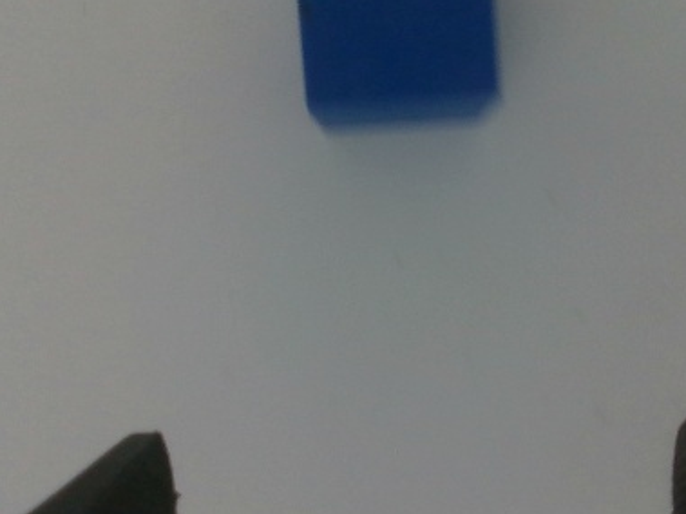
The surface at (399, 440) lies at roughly 26 cm from the camera.
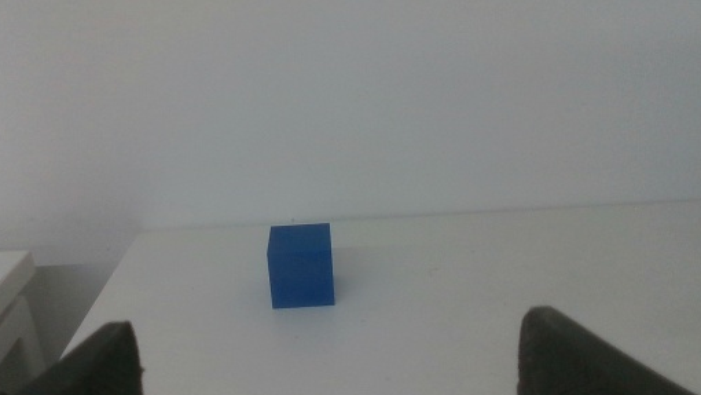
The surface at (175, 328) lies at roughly 49 cm from the camera.
